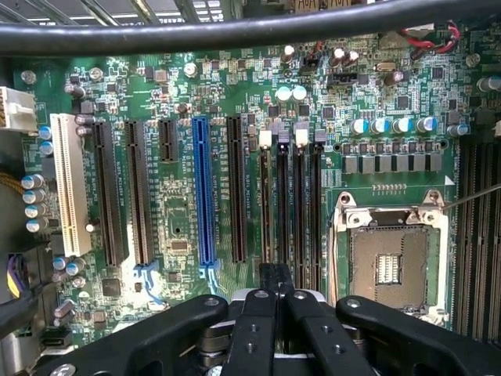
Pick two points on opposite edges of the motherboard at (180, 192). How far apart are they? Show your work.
Real span ≈ 27.2 cm
Edges: (25, 201), (459, 178)
Apparent span = √((459 - 25)² + (201 - 178)²) = 435 px
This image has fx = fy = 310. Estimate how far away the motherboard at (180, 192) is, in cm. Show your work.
Depth = focal length × real span / apparent span = 310 × 27.2 / 435 = 19.4 cm
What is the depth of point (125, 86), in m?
0.19
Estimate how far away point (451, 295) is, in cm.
20.3
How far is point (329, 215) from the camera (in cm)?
19.7
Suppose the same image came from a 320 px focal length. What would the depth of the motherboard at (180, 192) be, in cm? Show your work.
Depth = focal length × real span / apparent span = 320 × 27.2 / 435 = 20.0 cm
